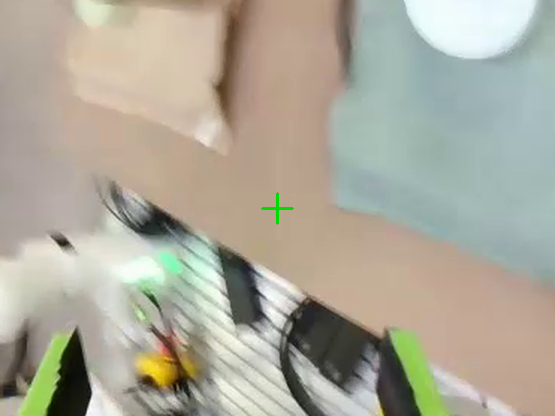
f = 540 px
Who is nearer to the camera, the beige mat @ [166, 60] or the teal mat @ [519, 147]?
The teal mat
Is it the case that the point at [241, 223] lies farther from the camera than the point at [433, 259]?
Yes
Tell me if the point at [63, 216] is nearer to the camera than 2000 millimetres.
No
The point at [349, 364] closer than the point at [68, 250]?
Yes
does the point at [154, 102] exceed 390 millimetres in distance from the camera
Yes
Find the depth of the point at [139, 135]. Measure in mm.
776 millimetres
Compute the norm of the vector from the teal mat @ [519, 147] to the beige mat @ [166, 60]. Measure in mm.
480 millimetres
